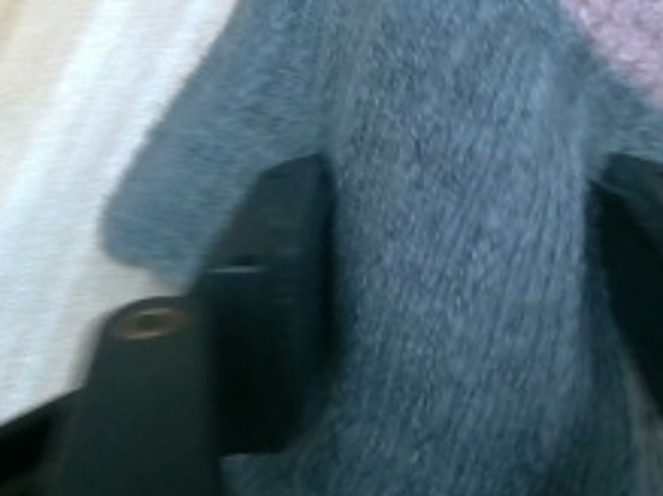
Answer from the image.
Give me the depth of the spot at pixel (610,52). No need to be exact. ~99 millimeters
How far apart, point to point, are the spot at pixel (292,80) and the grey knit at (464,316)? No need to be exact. ~46 millimeters
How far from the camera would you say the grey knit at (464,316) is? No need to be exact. ~85 millimeters
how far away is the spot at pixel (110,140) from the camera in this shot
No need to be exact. ~118 millimeters
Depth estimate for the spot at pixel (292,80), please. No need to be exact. ~103 millimeters
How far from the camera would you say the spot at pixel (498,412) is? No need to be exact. ~83 millimeters
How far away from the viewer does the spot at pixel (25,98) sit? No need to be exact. ~120 millimeters
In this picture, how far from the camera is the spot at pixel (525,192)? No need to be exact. ~87 millimeters
